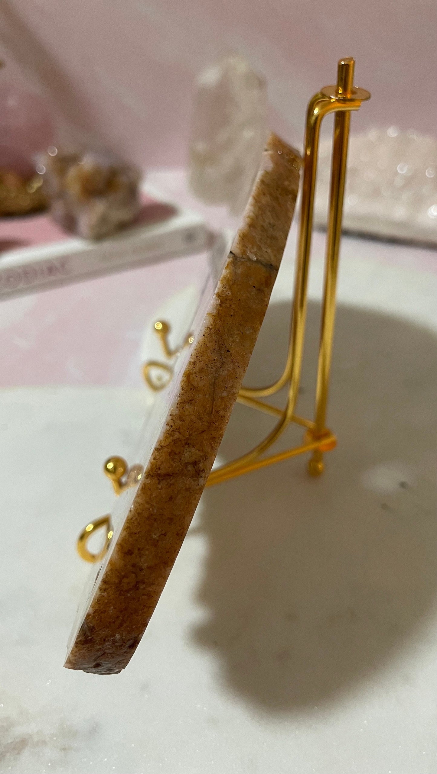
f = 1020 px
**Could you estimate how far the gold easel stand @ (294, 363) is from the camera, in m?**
That's 0.247 m.

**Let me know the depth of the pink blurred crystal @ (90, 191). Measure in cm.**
42.6 cm.

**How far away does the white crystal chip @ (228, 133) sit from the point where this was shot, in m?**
0.488 m.

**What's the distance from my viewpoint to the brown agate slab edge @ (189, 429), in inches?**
About 7.4 in from the camera.

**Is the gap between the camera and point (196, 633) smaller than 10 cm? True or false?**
false

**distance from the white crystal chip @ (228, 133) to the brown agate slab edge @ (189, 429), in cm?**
32.7 cm or so.

